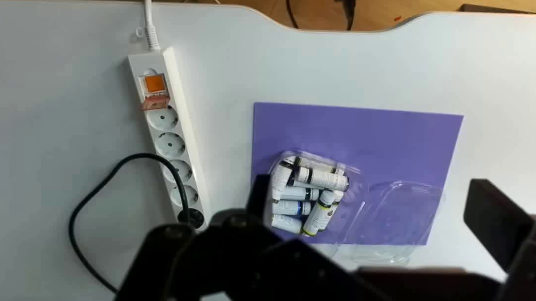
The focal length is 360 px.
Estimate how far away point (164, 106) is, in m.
0.47
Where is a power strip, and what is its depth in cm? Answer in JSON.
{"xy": [153, 64], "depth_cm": 45.1}
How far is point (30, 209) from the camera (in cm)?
56.8
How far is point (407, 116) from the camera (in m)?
0.56
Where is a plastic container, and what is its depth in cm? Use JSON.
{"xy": [381, 221], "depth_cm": 64.0}
